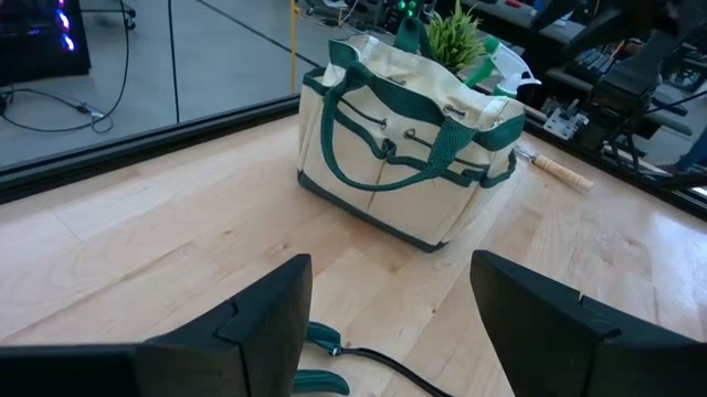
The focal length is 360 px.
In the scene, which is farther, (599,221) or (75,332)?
(599,221)

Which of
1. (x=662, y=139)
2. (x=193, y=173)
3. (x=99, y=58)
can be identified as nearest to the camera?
(x=193, y=173)

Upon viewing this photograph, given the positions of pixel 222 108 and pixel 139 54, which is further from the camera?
pixel 139 54

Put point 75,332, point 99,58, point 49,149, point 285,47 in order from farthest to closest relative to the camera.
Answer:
point 285,47 → point 99,58 → point 49,149 → point 75,332

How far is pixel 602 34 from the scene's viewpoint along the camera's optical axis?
0.377 metres

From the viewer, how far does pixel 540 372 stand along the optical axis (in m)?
0.075

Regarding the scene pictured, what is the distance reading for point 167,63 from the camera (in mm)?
2410

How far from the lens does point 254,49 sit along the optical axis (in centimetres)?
306.6

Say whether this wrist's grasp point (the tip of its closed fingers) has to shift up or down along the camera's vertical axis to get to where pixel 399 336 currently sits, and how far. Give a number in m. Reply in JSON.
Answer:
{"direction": "down", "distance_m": 0.083}

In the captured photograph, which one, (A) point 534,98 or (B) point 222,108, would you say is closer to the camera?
(A) point 534,98

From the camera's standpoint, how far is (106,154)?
1.045ft

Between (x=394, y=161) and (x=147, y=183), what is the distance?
225 mm

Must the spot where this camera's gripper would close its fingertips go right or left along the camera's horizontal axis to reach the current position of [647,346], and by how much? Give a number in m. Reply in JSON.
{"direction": "right", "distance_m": 0.032}

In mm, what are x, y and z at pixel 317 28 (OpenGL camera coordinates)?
(-445, 2004, -4087)

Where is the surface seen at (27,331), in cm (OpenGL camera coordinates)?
(-19.2, -7.5, -20.7)

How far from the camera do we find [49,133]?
1574 mm

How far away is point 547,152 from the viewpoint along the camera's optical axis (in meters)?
0.649

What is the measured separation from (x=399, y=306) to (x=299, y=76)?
9.387ft

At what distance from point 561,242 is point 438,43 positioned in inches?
14.84

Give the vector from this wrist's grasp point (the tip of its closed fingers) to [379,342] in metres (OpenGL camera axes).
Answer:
(0.007, -0.084, -0.153)

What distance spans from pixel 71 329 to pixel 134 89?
7.401 ft

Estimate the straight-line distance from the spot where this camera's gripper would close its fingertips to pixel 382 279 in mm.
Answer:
207

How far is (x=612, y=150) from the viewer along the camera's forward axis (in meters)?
0.671

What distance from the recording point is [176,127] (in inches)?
14.68

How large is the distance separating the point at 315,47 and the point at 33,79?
226.7 centimetres

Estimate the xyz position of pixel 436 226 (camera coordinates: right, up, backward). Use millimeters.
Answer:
(74, -22, -328)

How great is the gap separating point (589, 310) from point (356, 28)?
190.18 inches
